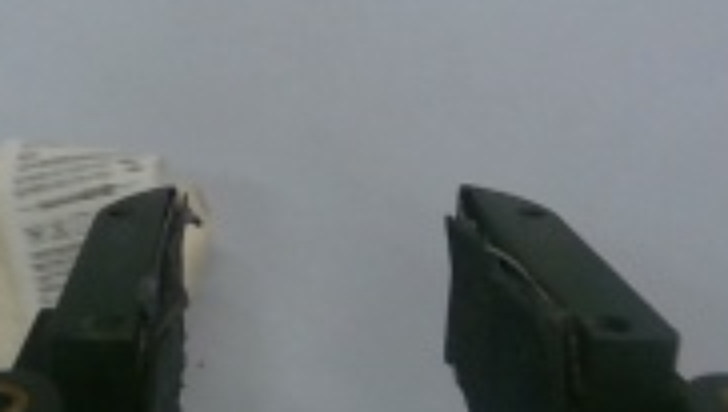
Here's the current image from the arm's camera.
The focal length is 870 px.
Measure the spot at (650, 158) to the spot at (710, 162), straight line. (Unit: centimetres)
Around 1.3 cm, point to point.
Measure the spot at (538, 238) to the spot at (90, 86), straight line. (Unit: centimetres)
Around 12.4 cm, point to point.
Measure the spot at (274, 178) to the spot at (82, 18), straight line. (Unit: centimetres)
Around 6.1 cm, point to point.
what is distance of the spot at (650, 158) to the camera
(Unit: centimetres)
Maybe 20.1 cm.
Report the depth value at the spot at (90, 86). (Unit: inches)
Depth: 7.3 in.
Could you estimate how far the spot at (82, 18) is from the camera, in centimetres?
Depth: 19.4 cm.
